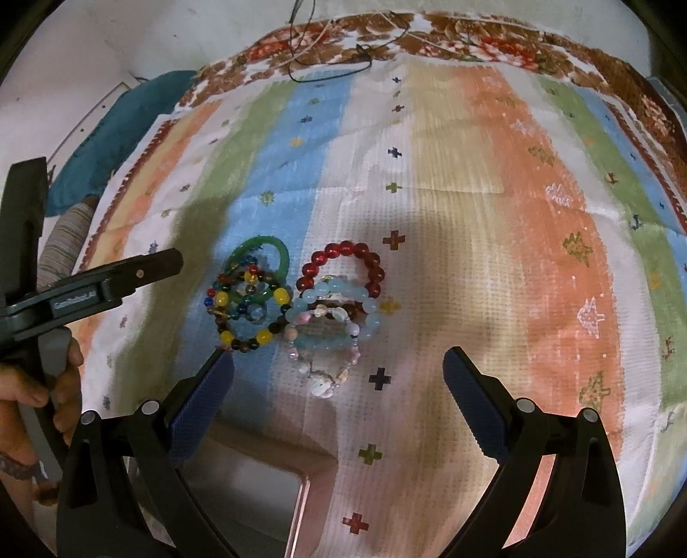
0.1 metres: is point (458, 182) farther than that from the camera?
Yep.
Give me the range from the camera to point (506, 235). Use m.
Its depth is about 0.201 metres.
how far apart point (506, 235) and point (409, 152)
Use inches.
Approximately 5.6 inches.
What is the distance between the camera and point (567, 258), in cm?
Looks like 17.8 centimetres.
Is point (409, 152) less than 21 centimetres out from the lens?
Nope.
